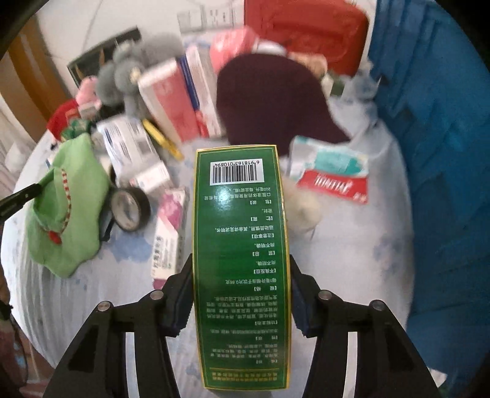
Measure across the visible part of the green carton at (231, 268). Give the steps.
Actual size ≈ 5.1 cm
Edges: (192, 270), (289, 267)
Size in the image = √((289 - 192)² + (270 - 267)²) = 97 px
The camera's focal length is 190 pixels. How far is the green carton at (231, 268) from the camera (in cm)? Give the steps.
Distance = focal length × actual size / size in the image = 190 × 5.1 / 97 = 10.0 cm
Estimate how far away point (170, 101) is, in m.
0.196
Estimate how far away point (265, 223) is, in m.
0.100
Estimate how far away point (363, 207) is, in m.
0.201
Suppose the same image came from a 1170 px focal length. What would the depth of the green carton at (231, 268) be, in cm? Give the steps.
Distance = focal length × actual size / size in the image = 1170 × 5.1 / 97 = 61.5 cm
